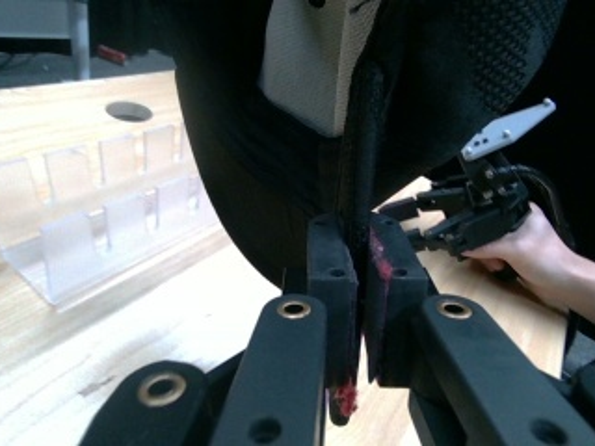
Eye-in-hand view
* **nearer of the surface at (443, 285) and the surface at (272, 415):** the surface at (272, 415)
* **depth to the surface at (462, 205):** 15.3 inches
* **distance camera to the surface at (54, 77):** 72.5 inches
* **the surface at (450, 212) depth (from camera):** 15.9 inches
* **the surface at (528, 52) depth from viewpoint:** 3.0 inches
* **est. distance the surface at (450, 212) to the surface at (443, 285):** 3.0 inches
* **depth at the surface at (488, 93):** 3.2 inches
